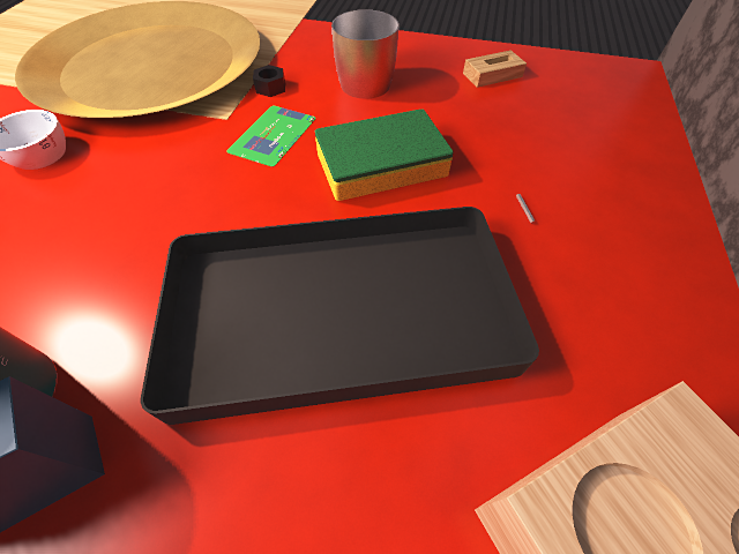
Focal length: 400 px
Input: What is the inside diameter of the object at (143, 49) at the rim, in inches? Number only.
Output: 10.2
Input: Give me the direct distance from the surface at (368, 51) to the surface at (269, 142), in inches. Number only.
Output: 5.2
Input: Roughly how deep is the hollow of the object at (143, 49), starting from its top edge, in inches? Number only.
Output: 0.6
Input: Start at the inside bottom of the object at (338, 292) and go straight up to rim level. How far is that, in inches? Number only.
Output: 0.9
